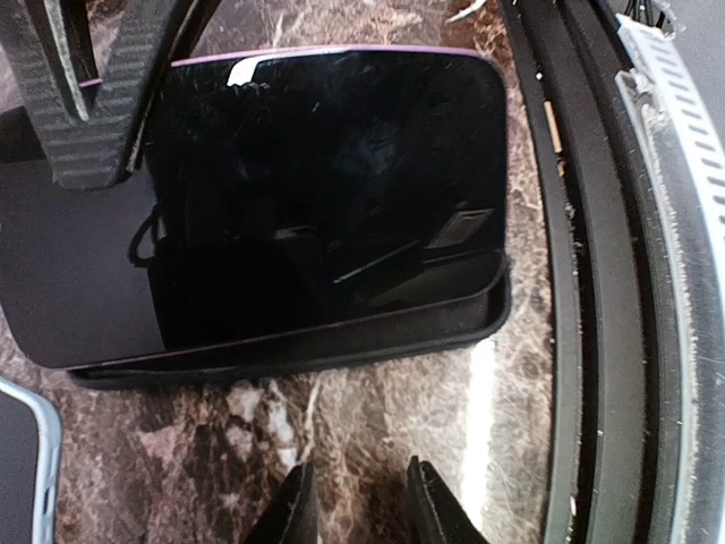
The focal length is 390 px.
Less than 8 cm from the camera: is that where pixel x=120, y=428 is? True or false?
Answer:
False
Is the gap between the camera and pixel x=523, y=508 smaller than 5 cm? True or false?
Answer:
False
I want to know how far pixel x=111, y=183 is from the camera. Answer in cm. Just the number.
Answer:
7
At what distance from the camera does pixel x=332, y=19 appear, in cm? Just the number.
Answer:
17
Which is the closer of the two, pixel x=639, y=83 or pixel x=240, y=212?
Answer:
pixel x=240, y=212
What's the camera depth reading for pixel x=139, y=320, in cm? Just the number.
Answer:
9
